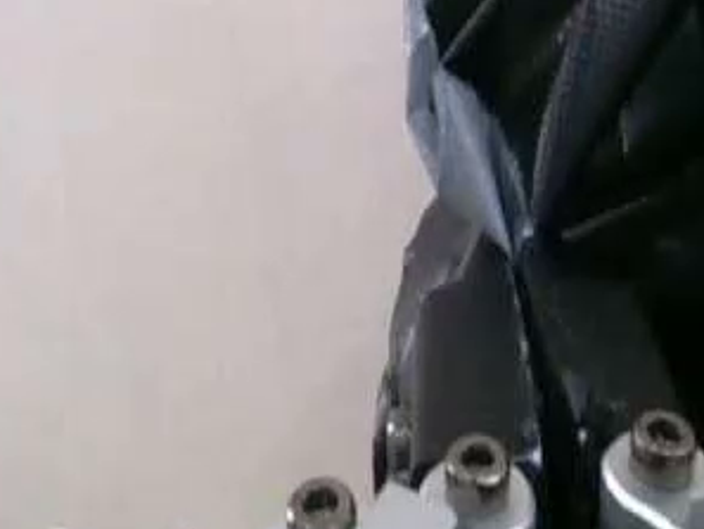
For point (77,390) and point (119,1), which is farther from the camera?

Point (77,390)

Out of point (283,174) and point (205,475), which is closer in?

Point (283,174)

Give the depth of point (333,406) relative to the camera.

Around 43.0cm

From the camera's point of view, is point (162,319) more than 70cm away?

No

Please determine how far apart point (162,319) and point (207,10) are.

Around 14.6cm

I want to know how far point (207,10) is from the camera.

Around 43.5cm

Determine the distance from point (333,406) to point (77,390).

Around 20.8cm

